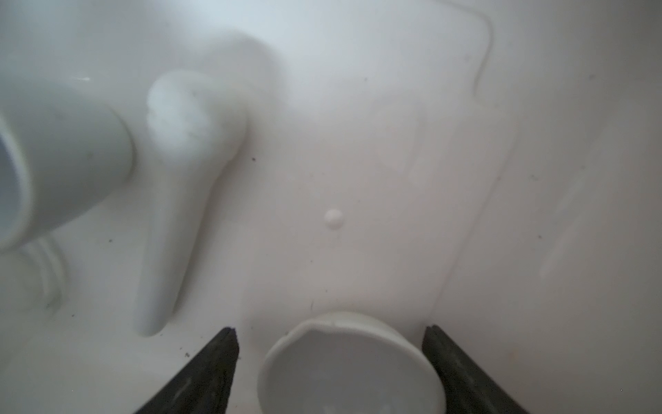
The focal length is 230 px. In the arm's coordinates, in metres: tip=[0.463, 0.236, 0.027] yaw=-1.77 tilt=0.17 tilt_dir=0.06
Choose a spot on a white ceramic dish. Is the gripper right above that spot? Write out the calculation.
White ceramic dish: at (387, 371)
Spot straight below the gripper: (326, 340)
Offset right in the image: about 0.022 m
Offset up in the image: about 0.004 m
Image right, in the arm's axes = (cos(yaw), sin(yaw)) = (cos(-1.77), sin(-1.77)) = (-0.198, -0.980)
Image up, in the arm's axes = (-sin(yaw), cos(yaw)) = (0.980, -0.198)
Move = offset right * image right + offset up * image up = 0.022 * (-0.198, -0.980) + 0.004 * (0.980, -0.198) = (0.000, -0.022) m
Target = tip + move = (0.463, 0.236) + (0.000, -0.022) = (0.463, 0.214) m
Length of the move = sqrt(0.000^2 + (-0.022)^2) = 0.022 m
Lined up (within 0.02 m)? 0.022 >= 0.02, so no
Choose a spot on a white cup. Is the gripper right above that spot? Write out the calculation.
White cup: at (65, 140)
Spot straight below the gripper: (326, 340)
Offset right in the image: about -0.065 m
Offset up in the image: about 0.074 m
Image right, in the arm's axes = (cos(yaw), sin(yaw)) = (cos(-1.77), sin(-1.77)) = (-0.198, -0.980)
Image up, in the arm's axes = (-sin(yaw), cos(yaw)) = (0.980, -0.198)
Move = offset right * image right + offset up * image up = -0.065 * (-0.198, -0.980) + 0.074 * (0.980, -0.198) = (0.085, 0.049) m
Target = tip + move = (0.463, 0.236) + (0.085, 0.049) = (0.548, 0.285) m
Length of the move = sqrt(0.085^2 + 0.049^2) = 0.098 m
Lined up (within 0.02 m)? 0.098 >= 0.02, so no
